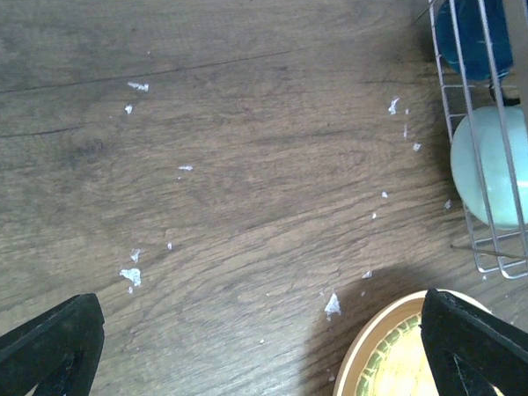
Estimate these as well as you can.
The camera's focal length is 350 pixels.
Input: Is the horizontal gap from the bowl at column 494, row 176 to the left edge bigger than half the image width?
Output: yes
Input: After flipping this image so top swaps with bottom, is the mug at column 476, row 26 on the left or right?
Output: right
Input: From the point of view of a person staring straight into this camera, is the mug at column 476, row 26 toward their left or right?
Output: left
